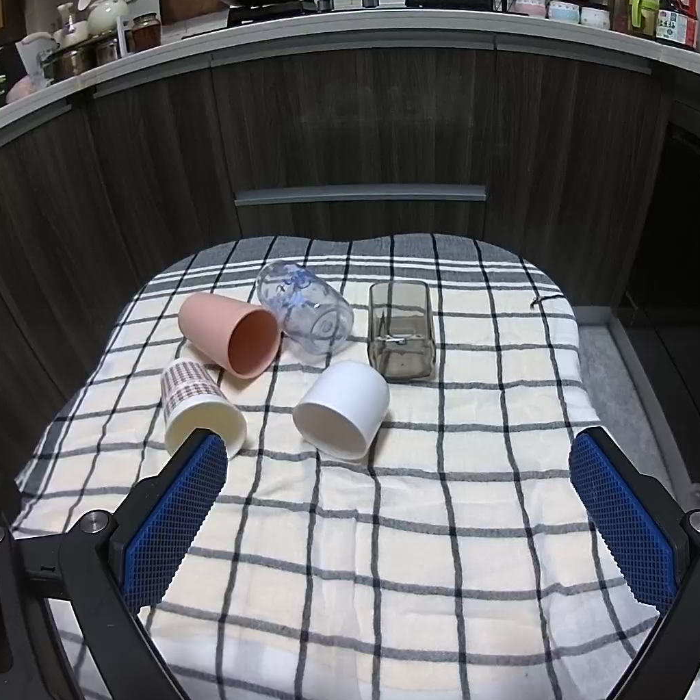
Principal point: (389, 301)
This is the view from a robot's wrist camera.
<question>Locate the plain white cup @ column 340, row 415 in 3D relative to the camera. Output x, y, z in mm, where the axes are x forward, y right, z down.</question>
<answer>[302, -42, 75]</answer>
